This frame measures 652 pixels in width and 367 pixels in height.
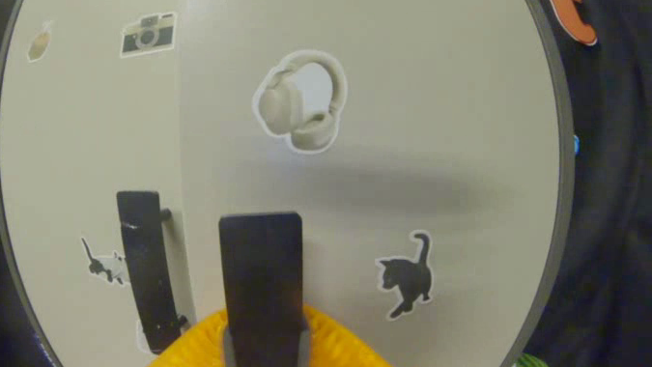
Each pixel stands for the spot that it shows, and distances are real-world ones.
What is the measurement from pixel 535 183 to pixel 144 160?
0.276m

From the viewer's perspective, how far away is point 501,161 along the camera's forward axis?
179 mm

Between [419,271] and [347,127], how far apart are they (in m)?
0.109

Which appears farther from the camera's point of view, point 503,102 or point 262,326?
point 503,102

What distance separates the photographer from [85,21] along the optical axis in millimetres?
167

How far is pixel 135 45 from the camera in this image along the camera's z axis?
17.7 centimetres

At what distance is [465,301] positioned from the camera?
0.189 metres

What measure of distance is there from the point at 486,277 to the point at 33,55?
430mm

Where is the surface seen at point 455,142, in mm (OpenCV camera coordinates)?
(79, -27, 175)

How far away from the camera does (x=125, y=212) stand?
164 millimetres

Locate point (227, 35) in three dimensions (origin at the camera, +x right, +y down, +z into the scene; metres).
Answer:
(-0.057, -0.105, 0.164)

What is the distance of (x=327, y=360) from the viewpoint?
3.83 inches

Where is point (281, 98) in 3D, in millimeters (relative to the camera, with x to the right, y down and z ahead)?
(-24, -56, 170)

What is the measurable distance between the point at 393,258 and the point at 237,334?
10.6cm

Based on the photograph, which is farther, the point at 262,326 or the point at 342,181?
the point at 342,181

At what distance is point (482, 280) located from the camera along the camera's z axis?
0.616 feet

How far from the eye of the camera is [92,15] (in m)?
0.168

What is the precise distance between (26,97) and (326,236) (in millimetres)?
290

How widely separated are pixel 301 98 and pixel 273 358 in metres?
0.148

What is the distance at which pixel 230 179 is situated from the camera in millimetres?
173
